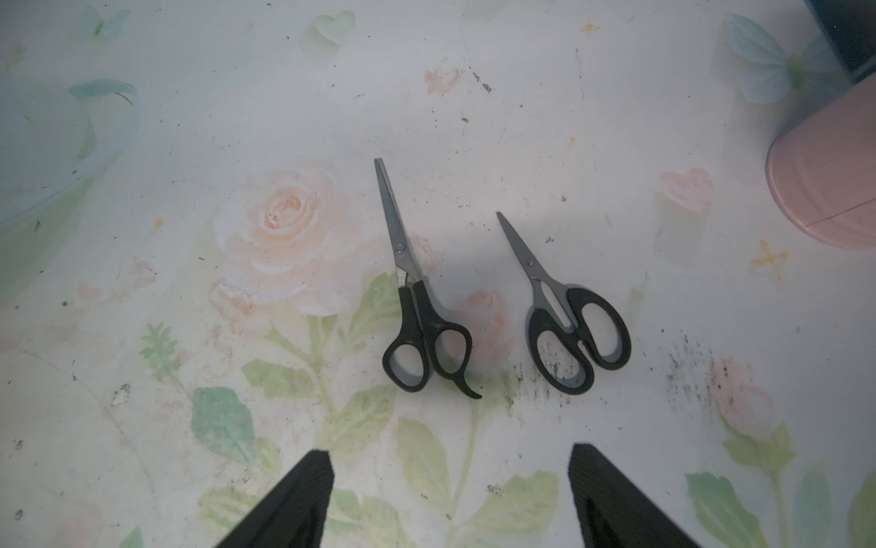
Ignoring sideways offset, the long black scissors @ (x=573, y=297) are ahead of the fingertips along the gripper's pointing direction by 10.8 cm.
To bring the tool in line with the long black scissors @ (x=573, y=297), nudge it right.
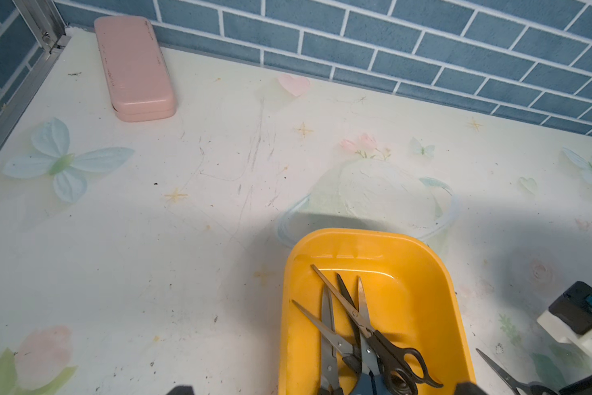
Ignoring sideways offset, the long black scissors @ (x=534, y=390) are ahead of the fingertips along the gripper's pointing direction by 13.3 cm.
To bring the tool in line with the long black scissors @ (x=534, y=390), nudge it right.
